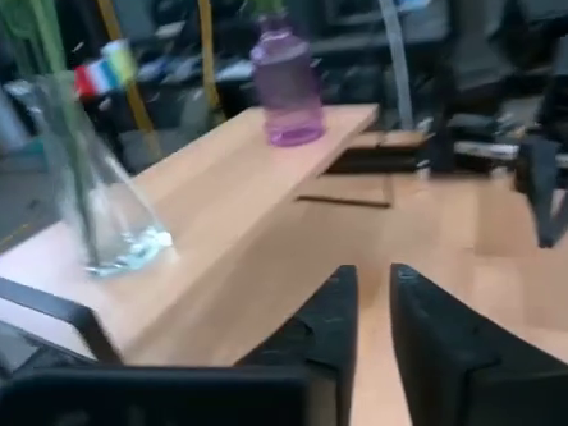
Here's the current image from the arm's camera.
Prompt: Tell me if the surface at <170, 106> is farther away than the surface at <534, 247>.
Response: yep

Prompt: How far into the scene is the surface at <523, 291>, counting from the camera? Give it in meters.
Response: roughly 0.380 m

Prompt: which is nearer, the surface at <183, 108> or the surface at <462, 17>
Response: the surface at <462, 17>

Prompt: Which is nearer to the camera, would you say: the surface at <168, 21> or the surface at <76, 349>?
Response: the surface at <76, 349>

